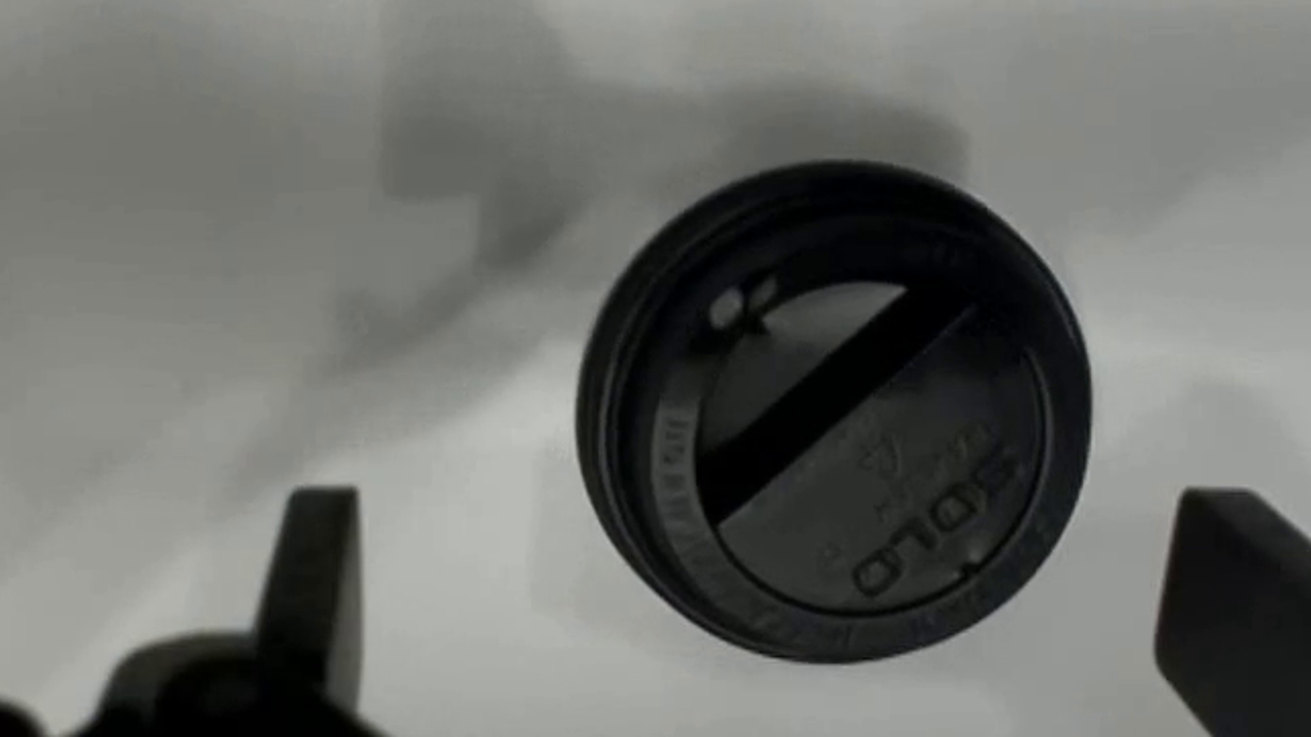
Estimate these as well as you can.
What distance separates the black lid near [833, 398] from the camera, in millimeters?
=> 217 mm
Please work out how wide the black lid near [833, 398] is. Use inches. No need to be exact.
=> 3 in
